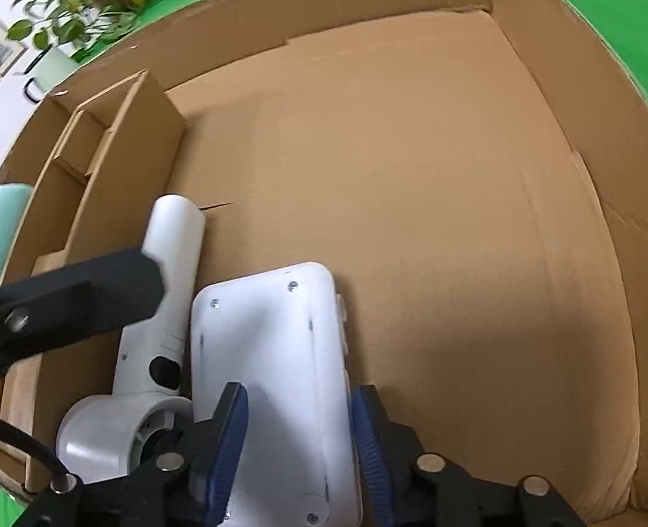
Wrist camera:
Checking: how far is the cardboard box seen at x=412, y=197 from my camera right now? ~17.6 cm.
